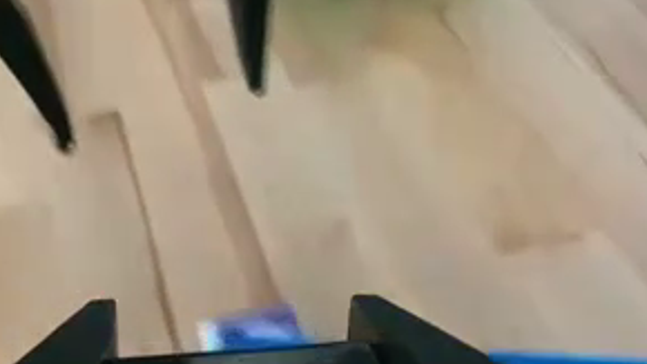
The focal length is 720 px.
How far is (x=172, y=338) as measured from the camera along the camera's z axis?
0.28 meters

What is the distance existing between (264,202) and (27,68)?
129 millimetres

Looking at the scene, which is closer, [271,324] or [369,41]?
[271,324]

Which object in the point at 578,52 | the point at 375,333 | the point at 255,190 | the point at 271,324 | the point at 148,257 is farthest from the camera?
the point at 578,52

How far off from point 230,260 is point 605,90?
0.19 meters

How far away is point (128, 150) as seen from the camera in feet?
1.13

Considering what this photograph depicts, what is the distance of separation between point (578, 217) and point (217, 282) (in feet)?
0.49

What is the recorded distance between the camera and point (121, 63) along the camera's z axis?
1.258ft

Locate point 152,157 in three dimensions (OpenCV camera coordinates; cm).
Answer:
(-8.2, -1.2, 34.0)

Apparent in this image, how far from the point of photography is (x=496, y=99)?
1.190ft

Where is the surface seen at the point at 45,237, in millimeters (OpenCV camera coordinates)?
(-125, 25, 309)

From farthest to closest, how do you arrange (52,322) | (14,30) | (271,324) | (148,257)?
(148,257)
(52,322)
(271,324)
(14,30)

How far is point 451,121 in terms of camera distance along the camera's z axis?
354mm

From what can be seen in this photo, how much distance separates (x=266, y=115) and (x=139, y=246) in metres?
0.10

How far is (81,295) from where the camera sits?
291 mm

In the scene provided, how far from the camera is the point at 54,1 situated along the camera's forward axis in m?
0.42

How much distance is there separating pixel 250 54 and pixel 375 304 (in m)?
0.16

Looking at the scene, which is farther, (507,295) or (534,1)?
(534,1)

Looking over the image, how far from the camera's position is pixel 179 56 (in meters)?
0.39

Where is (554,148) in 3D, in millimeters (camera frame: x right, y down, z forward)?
(98, -14, 343)

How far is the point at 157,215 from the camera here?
12.53 inches

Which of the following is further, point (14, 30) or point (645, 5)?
point (645, 5)

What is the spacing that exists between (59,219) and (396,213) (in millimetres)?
150
